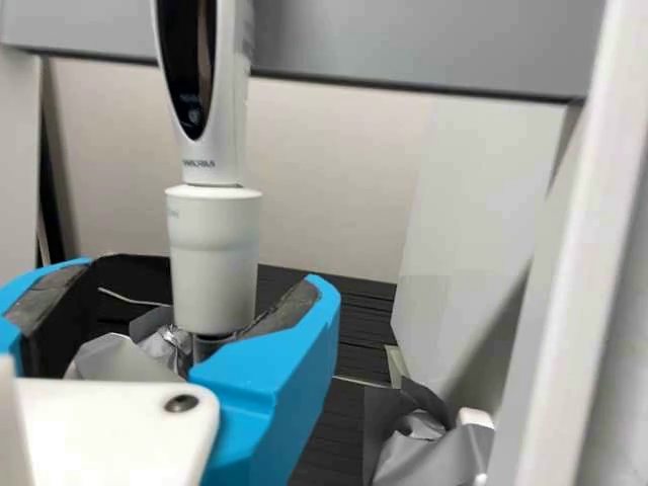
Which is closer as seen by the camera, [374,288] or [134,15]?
[134,15]

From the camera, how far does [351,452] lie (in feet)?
1.327

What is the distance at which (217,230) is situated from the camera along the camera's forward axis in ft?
0.530

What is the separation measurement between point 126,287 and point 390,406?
1.715ft

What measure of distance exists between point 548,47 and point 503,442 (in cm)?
15.2

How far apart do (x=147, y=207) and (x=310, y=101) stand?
0.383 meters

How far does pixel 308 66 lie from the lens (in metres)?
0.174

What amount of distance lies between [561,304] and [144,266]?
72.9cm

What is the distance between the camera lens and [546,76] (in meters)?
0.158

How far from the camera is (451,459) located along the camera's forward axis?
0.254 metres

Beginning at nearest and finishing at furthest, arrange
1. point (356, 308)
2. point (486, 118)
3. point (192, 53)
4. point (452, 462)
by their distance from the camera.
point (192, 53)
point (452, 462)
point (486, 118)
point (356, 308)

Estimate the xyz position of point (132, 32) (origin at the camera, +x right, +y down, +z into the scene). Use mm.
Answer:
(-80, -88, 186)

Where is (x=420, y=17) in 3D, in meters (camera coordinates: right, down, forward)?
(0.035, -0.083, 0.163)

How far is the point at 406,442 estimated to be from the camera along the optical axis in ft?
0.914

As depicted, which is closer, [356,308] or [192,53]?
[192,53]

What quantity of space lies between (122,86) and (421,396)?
75.0 cm

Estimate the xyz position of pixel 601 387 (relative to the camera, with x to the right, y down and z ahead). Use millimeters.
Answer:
(122, 63, 197)

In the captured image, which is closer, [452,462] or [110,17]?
[110,17]

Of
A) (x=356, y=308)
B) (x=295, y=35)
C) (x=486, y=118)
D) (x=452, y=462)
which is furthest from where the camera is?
(x=356, y=308)

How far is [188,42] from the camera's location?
0.495ft

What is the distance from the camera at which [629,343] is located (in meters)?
0.183

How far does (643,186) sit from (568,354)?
3.06 inches

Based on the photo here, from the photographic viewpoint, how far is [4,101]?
21.6 centimetres
